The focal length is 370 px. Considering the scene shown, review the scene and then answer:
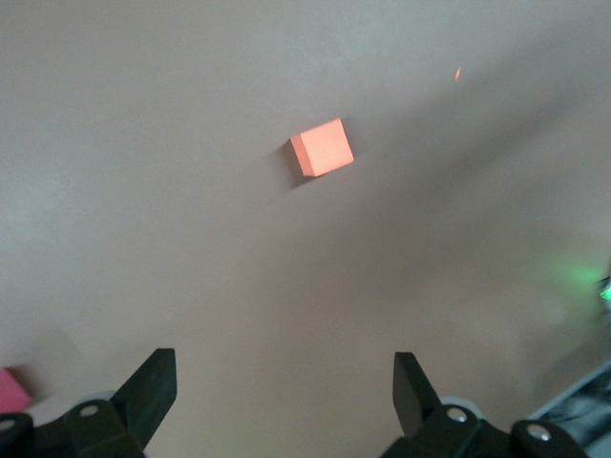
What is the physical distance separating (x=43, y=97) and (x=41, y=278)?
23.1cm

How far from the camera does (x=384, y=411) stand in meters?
0.672

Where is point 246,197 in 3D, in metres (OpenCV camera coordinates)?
(-0.089, -0.052, 0.537)

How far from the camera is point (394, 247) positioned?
615 millimetres

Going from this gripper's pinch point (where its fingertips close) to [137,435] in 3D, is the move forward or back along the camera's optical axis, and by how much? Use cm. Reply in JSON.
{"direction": "back", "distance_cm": 3.8}

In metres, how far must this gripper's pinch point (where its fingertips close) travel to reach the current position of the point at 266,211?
0.399

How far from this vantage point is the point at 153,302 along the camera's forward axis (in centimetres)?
53.0

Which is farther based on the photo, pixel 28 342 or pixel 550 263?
pixel 550 263

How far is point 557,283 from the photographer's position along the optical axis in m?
0.724

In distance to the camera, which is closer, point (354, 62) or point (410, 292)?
point (354, 62)

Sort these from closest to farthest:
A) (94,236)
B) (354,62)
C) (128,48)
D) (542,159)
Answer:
1. (128,48)
2. (94,236)
3. (354,62)
4. (542,159)

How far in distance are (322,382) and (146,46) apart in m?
0.566

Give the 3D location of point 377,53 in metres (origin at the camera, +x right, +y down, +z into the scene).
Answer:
(0.103, -0.267, 0.548)

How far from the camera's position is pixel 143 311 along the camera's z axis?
52.8 cm

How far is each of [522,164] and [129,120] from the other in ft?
2.092

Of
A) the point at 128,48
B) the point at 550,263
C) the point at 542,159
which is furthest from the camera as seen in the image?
the point at 550,263

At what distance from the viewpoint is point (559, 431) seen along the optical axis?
0.097 m

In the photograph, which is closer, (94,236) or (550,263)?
(94,236)

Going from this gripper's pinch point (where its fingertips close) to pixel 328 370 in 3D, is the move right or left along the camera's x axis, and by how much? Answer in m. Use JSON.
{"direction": "right", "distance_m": 0.045}

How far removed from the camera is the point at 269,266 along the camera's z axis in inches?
22.27

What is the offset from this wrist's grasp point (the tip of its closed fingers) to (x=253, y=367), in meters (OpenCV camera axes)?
(-0.078, 0.153, 0.425)

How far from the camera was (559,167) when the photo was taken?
674mm

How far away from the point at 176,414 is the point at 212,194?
0.347 m

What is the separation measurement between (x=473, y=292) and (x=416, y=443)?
650 millimetres

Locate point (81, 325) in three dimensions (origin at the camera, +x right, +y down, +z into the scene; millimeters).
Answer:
(-315, 129, 510)

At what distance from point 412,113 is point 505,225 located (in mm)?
274

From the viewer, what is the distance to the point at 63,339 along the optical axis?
507mm
